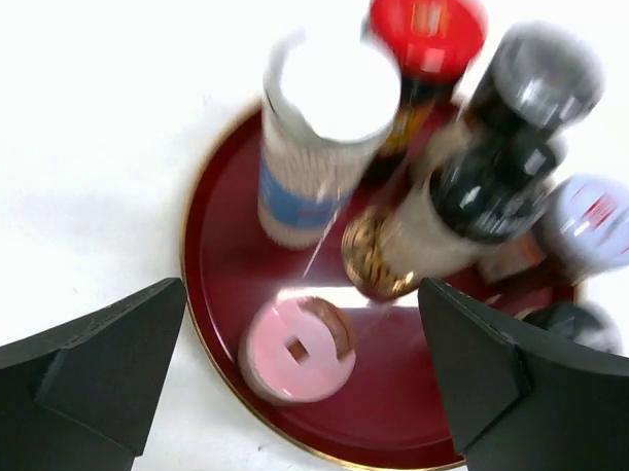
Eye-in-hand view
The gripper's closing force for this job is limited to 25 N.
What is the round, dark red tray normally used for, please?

Holding or carrying items.

Taking 40 centimeters as the threshold, is pixel column 384, row 157 beyond it from the camera?

no

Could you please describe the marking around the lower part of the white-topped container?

It has a blue band around its lower part.

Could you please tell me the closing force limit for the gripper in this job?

The gripper's closing force limit is 25 N.

From this vantage point, how far off is the condiment bottles at column 320, row 145 (cm)? Answer in a sentence.

The camera sees the condiment bottles at column 320, row 145 at a depth of 17.3 centimeters.

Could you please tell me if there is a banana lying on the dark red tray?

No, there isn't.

Estimate the distance from the camera to pixel column 614, row 38. (in cm) Answer in a sentence.

In this image, the depth of pixel column 614, row 38 is roughly 46.3 centimeters.

Measure how far pixel column 82, row 168 and pixel column 332, row 50 are from each other. (in cm) Answer in a sentence.

The straight-line distance between pixel column 82, row 168 and pixel column 332, row 50 is 22.1 centimeters.

